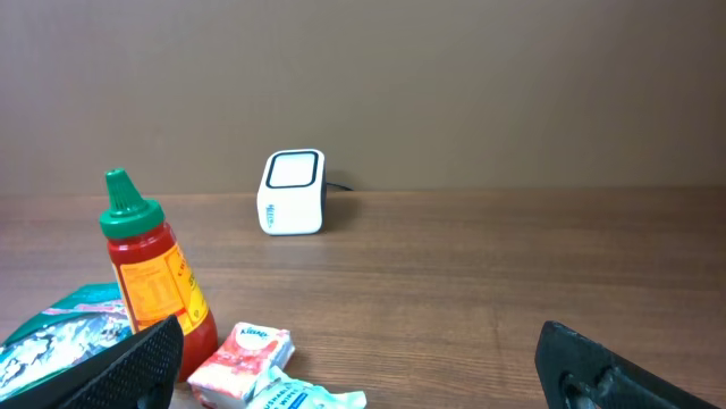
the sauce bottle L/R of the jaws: left
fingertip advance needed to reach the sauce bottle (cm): 15
